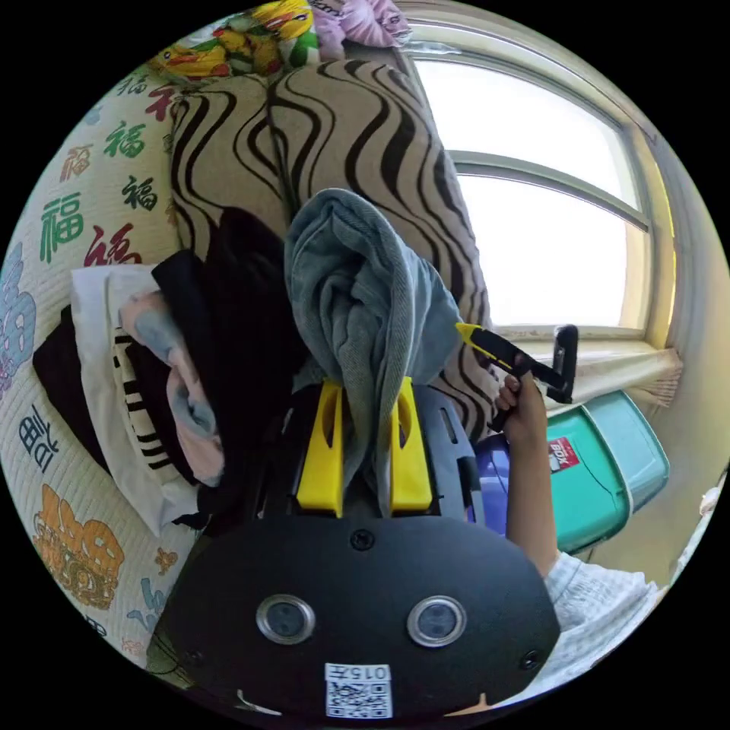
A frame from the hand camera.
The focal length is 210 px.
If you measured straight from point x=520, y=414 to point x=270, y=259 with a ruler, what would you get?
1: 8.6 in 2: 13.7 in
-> 2
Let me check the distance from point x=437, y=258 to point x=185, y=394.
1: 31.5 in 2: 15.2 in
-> 2
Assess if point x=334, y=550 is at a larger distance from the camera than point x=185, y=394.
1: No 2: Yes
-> 1
